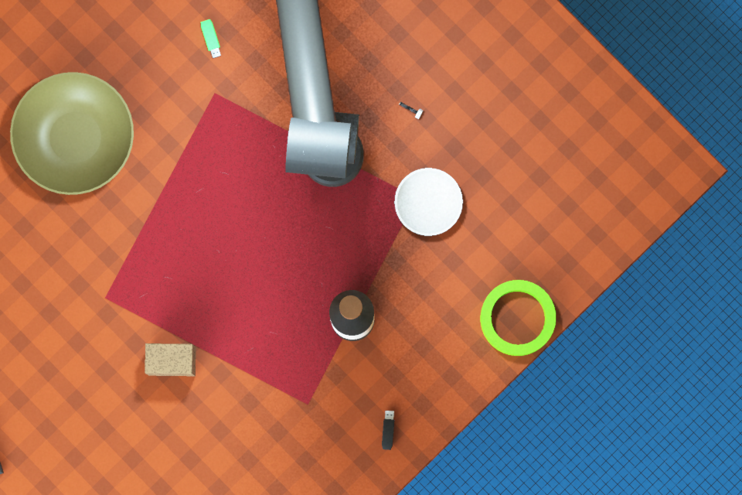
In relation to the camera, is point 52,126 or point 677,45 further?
point 677,45

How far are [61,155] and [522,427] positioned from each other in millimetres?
1066

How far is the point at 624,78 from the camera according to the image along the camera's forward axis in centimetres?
369.0

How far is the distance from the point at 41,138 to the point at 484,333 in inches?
26.64

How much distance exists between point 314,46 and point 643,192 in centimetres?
69.0

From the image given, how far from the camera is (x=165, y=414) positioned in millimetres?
3646

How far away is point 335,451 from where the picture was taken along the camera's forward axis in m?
3.64

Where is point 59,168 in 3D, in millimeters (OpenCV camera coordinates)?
(-435, -110, 3674)

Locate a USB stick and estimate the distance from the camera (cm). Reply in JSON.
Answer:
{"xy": [210, 38], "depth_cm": 369.0}

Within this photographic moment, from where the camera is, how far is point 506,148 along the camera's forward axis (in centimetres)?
368.1

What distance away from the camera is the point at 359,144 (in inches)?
143.54

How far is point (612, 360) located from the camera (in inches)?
172.62

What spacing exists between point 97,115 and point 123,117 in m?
0.04

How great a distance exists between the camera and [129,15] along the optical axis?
3702mm

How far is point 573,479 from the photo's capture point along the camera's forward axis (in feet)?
14.32

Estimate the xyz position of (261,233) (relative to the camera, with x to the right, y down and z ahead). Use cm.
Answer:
(-15.3, -2.0, 367.0)

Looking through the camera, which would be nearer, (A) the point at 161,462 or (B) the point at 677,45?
(A) the point at 161,462
